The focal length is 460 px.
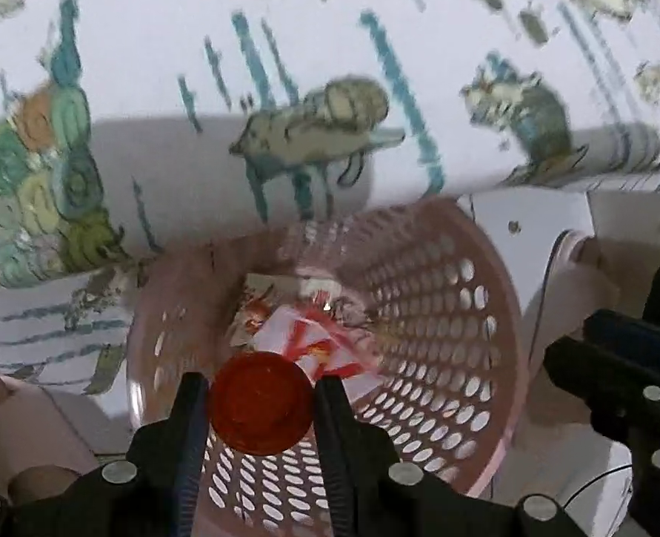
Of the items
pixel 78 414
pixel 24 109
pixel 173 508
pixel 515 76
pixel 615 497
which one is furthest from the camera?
pixel 615 497

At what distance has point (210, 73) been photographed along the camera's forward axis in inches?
5.11

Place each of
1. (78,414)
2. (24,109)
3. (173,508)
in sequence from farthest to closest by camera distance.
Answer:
(78,414) → (24,109) → (173,508)

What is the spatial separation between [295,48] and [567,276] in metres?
0.48

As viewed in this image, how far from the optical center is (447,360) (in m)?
0.34

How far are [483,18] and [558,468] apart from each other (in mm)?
557

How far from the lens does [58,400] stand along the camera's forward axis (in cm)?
38.9

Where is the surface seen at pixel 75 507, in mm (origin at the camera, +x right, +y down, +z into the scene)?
(-42, 42, 62)

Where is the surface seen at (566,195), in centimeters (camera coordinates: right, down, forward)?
(32.2, -9.6, 55.0)

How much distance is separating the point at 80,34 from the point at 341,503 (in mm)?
158

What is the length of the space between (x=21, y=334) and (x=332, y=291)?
0.944 feet

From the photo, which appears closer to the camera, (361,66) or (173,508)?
(173,508)

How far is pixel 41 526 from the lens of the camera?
2.35 inches

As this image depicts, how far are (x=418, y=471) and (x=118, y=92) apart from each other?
13.2 cm

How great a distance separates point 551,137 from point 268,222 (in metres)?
0.11

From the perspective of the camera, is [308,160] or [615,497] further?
[615,497]

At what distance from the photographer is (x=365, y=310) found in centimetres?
43.8

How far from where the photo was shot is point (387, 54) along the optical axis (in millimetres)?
143

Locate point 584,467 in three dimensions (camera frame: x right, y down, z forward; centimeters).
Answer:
(36.5, 26.8, 51.8)

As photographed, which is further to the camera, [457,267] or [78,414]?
[78,414]

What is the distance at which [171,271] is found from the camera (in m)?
0.24

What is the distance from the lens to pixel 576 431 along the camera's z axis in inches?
20.08

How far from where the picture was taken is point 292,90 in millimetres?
134
